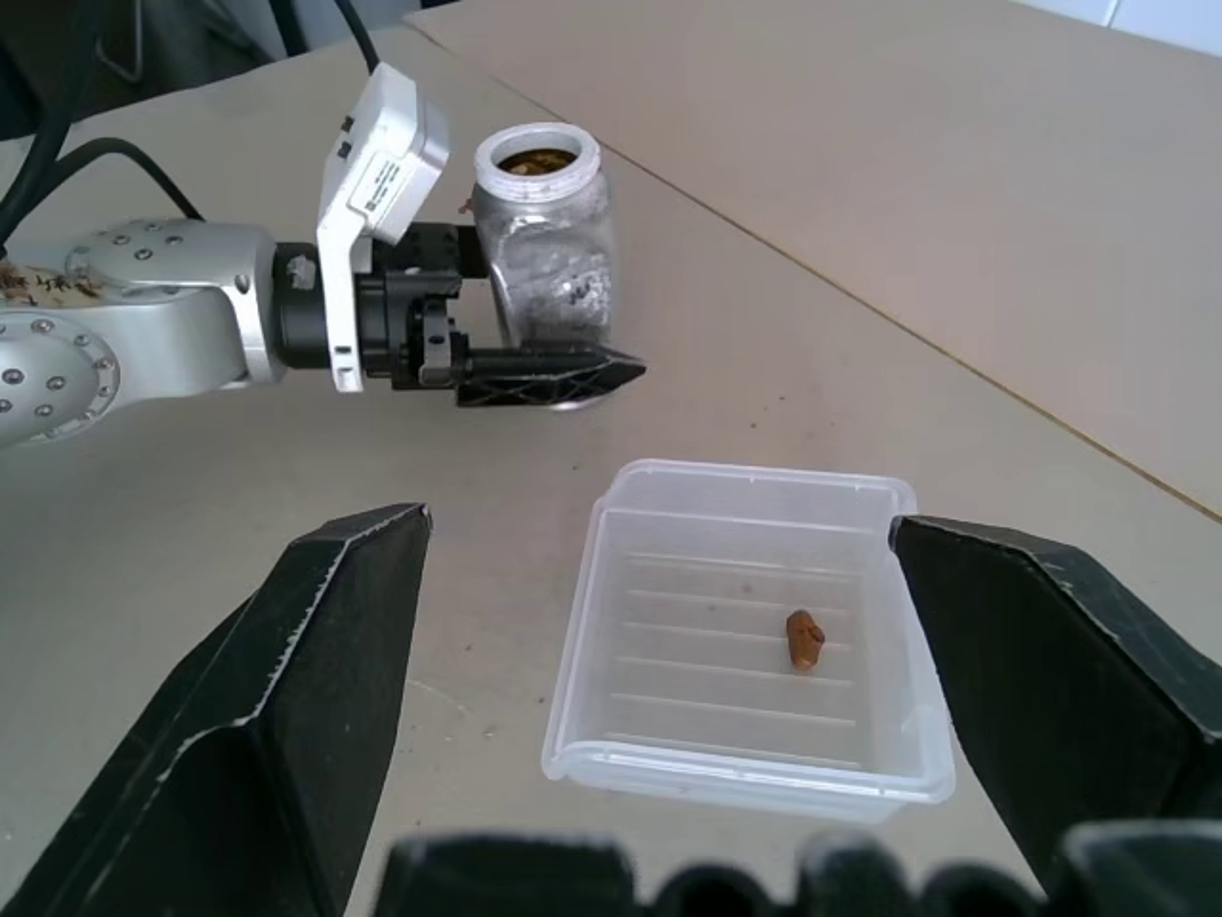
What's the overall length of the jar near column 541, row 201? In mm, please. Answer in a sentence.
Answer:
Judging from the image, the jar near column 541, row 201 is about 81 millimeters long.
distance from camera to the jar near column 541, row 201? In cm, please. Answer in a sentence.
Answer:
The distance between the lens and the jar near column 541, row 201 is 27.5 centimeters.
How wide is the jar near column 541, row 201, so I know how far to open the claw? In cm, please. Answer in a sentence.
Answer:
Side to side, the width of the jar near column 541, row 201 is about 5.1 centimeters.
